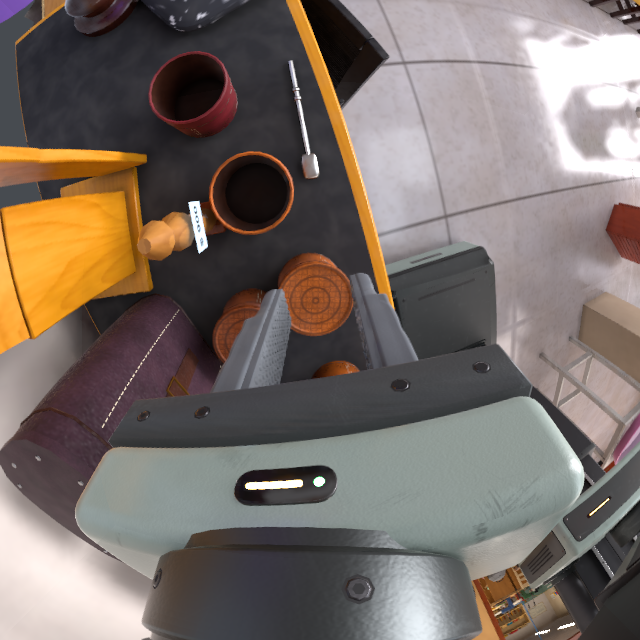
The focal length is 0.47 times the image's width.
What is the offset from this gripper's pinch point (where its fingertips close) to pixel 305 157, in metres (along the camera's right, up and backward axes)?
(-0.021, 0.220, -0.207)

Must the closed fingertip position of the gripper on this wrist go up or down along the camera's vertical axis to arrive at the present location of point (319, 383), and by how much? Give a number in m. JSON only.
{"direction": "down", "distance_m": 0.028}

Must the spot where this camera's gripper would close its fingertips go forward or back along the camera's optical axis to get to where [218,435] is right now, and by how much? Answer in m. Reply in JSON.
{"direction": "back", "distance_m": 0.121}

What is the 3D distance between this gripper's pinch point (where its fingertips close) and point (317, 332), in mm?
241

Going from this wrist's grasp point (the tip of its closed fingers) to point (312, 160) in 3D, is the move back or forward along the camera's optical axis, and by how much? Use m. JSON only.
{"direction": "forward", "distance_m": 0.209}

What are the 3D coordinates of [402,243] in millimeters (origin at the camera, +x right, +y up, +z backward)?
(341, 316, -1197)

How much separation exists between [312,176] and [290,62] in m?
0.187

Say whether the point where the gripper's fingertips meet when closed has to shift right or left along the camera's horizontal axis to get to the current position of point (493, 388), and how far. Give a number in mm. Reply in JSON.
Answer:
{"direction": "right", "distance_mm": 39}

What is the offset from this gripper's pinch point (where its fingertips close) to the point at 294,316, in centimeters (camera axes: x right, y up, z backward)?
(-3.4, -0.8, -22.6)

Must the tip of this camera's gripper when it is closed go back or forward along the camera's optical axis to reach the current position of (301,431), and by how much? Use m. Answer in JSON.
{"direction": "back", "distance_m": 0.124}

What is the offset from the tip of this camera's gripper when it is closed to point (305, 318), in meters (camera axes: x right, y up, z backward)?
(-0.020, -0.010, -0.230)

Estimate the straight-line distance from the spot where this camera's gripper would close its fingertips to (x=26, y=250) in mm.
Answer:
285

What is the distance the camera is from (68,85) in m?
0.271

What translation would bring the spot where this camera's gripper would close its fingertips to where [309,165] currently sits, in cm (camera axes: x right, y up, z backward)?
(-1.5, 20.9, -21.2)

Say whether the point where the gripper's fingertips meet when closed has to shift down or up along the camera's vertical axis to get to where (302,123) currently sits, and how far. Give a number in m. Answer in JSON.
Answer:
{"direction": "up", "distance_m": 0.269}

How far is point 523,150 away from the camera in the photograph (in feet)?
3.523

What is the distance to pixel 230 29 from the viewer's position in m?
0.296

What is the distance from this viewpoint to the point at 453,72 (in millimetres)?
905

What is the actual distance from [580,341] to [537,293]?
60.6 cm
